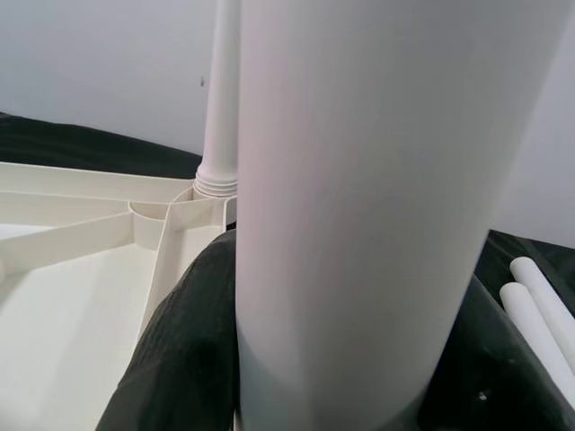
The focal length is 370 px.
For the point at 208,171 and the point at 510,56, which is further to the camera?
the point at 208,171

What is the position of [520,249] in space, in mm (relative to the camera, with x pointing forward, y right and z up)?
(531, 342, -51)

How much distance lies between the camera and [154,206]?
356 millimetres

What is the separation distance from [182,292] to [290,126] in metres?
0.034

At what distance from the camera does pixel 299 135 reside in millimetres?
51

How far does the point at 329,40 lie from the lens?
45mm

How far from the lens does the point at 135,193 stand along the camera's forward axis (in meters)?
0.377

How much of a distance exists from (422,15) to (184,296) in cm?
5.4

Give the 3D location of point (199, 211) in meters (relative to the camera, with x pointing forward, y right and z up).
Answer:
(0.384, -0.096, 0.003)

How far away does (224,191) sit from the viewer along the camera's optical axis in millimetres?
388

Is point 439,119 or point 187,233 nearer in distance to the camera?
point 439,119

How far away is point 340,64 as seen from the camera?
1.79 inches

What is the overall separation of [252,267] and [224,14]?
0.300 meters

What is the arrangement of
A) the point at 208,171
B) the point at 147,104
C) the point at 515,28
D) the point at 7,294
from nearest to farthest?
the point at 515,28, the point at 7,294, the point at 208,171, the point at 147,104

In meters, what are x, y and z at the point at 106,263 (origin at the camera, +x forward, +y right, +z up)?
(0.331, -0.168, -0.045)

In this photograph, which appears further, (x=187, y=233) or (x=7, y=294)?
(x=187, y=233)

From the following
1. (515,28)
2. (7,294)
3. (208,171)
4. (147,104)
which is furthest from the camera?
(147,104)

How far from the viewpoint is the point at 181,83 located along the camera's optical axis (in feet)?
1.715

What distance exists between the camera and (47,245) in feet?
1.017

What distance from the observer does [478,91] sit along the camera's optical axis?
0.047 metres

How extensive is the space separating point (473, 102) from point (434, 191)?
0.013 meters

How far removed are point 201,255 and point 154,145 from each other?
0.547 m

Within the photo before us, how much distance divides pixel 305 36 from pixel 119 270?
0.330m
